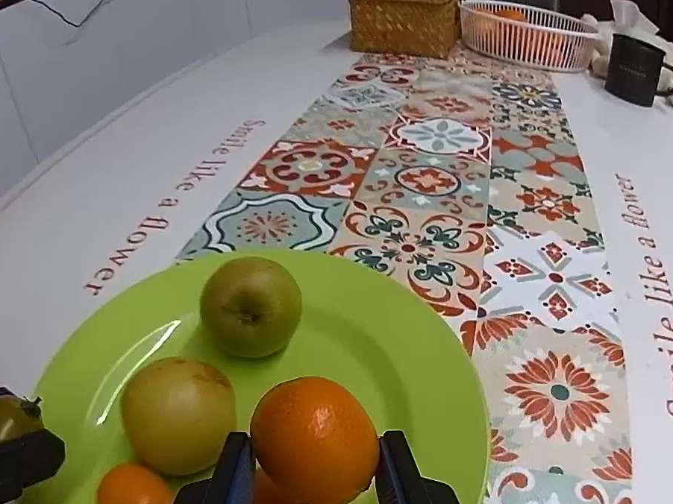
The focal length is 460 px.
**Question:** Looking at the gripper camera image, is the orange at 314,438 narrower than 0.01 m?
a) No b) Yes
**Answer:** a)

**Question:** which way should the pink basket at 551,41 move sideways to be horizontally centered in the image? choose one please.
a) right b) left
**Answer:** b)

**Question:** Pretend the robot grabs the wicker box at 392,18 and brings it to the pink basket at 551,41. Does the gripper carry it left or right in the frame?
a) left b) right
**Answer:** b)

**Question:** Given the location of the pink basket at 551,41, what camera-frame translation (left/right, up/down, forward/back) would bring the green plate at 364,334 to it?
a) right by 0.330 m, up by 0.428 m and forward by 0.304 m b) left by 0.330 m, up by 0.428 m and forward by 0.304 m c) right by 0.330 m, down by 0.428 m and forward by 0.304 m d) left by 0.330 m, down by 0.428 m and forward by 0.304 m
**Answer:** a)

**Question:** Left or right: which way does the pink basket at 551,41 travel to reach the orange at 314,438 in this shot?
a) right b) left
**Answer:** b)

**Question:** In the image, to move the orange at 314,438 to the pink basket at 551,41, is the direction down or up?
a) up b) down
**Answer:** a)

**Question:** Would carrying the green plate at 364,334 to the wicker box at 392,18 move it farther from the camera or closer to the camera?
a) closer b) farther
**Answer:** b)

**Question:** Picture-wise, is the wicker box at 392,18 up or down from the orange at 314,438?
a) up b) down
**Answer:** a)

